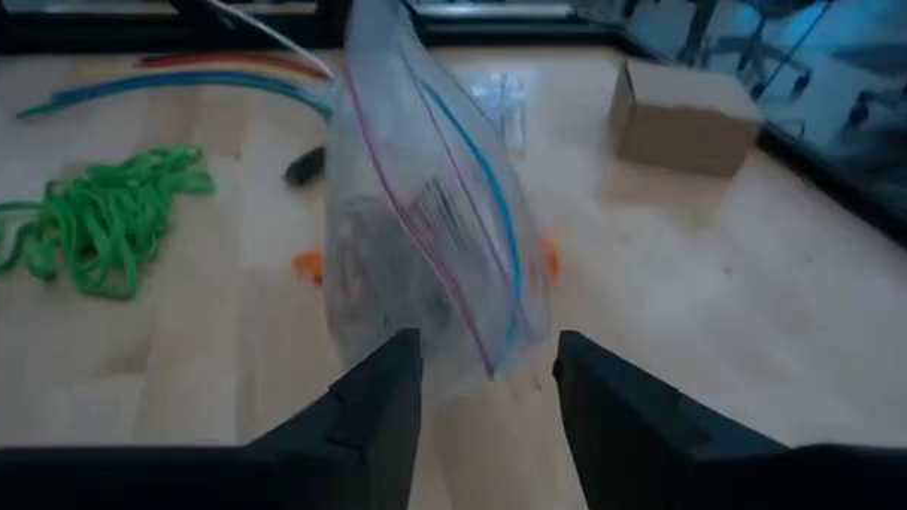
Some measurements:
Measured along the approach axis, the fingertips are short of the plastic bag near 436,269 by 2.1 cm.
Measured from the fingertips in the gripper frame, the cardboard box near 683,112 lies 19.0 cm right, 3.8 cm up and 31.7 cm forward.
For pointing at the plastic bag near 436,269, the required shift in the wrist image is up.
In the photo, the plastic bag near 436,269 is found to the left of the gripper.
